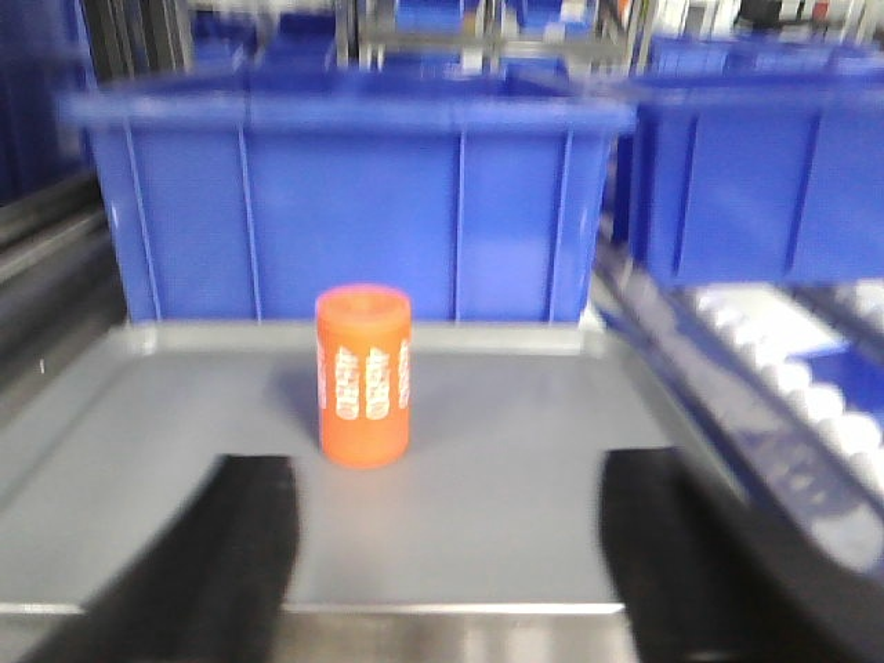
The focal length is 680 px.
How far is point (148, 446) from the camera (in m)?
0.366
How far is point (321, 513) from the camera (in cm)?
31.9
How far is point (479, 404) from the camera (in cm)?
41.4
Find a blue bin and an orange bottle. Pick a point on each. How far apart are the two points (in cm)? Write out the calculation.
Blue bin: pixel (268, 187), depth: about 45.0 cm
Orange bottle: pixel (363, 321), depth: about 31.9 cm
Offset in the image plane: about 11.6 cm
Depth offset = 45.0 - 31.9 = 13.1 cm
Straight-line distance = sqrt(offset in the image plane^2 + depth offset^2) = sqrt(11.6^2 + 13.1^2) = 17.5 cm
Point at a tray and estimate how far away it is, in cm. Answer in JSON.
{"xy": [479, 524], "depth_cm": 31.5}
